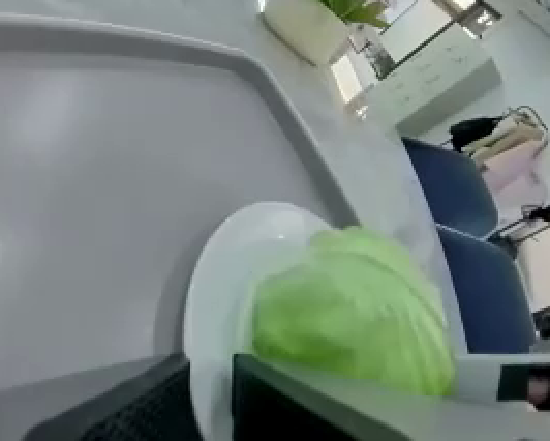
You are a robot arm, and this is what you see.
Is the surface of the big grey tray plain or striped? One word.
Plain

Taking depth into account, what's the distance between pixel (69, 303) and pixel (11, 295)?
Roughly 2.0cm

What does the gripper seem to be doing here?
It seems to be grasping or placing the white plate at the edge of the grey tray.

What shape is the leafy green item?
It's rounded, like a dome.

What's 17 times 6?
It's 102

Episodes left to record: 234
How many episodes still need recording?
234 episodes

I need the actual distance from pixel (447, 7) to the plate seen at (222, 303), not the on-screen one.
Roughly 601.9cm

